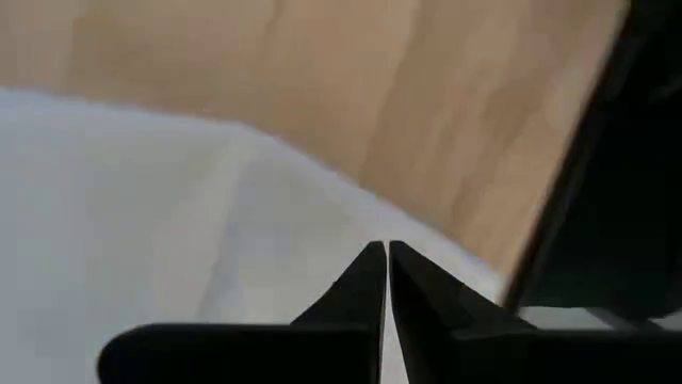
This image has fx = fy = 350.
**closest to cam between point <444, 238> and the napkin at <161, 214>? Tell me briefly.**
The napkin at <161, 214> is the nearer one.

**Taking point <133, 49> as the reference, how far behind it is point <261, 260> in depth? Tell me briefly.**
Depth difference is 3.1 centimeters.

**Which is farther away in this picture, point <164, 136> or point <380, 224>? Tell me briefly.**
Point <380, 224> is deeper.

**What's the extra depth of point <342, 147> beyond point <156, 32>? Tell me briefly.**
Around 3.2 centimeters, I think.

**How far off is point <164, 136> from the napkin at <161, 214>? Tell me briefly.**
About 2.6 centimeters.

